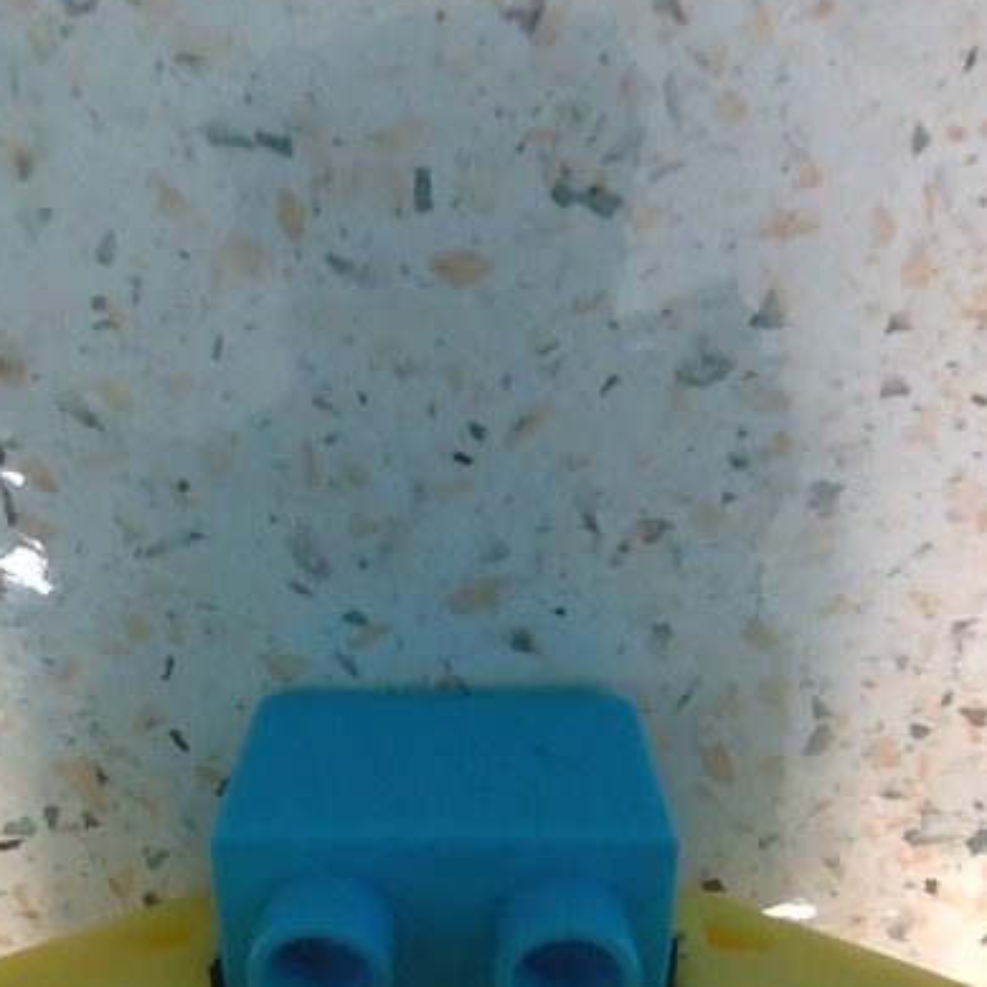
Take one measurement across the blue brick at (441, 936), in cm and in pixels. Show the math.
Physical size ≈ 3.2 cm
Endpoints: (222, 936), (671, 936)
Size in the image = 671 - 222 = 449 px
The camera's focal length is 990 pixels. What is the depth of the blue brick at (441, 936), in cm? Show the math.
Depth = focal length * physical size / size in the image = 990 * 3.2 / 449 = 7.1 cm
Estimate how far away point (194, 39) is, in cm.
6.7
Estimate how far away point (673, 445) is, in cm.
7.7
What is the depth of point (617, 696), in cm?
8.5
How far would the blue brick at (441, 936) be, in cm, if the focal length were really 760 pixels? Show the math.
Depth = focal length * physical size / size in the image = 760 * 3.2 / 449 = 5.4 cm
